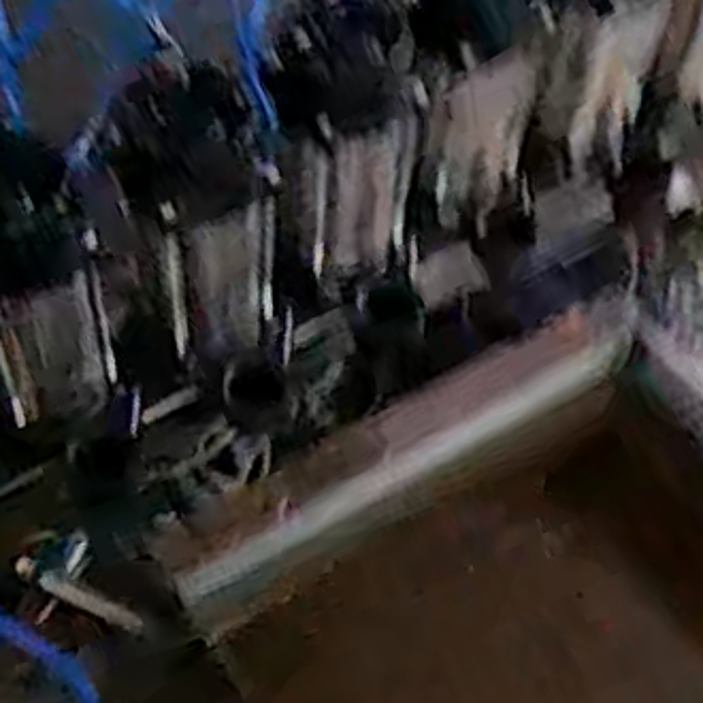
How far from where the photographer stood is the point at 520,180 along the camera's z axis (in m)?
1.01

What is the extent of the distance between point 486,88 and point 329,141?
153mm

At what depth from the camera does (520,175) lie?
3.285 feet

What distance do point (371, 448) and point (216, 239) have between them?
0.19 metres

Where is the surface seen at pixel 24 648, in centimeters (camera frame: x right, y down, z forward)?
(-20.6, 18.7, 75.8)

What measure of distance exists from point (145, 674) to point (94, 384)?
0.21 m

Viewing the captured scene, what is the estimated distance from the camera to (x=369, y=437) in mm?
881

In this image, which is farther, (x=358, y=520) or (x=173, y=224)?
(x=358, y=520)

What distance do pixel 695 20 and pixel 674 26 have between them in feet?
0.06

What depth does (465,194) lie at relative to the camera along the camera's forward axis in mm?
979

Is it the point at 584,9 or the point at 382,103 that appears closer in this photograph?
the point at 382,103

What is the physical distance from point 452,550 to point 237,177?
412 mm

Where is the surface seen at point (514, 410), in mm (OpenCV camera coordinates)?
(125, 45, 940)

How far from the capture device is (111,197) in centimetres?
81.6

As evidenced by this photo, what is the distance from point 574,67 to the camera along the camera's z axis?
0.96 m

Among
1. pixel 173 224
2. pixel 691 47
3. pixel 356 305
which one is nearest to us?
pixel 173 224

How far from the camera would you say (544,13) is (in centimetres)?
91.2

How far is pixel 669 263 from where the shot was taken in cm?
202.0

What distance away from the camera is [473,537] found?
1.06m

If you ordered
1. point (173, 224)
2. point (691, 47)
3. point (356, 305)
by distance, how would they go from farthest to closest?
point (691, 47), point (356, 305), point (173, 224)

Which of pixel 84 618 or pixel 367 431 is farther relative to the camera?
pixel 367 431

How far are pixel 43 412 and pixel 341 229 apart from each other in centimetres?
25.4

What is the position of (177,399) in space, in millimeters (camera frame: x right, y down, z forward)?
(-129, 36, 910)
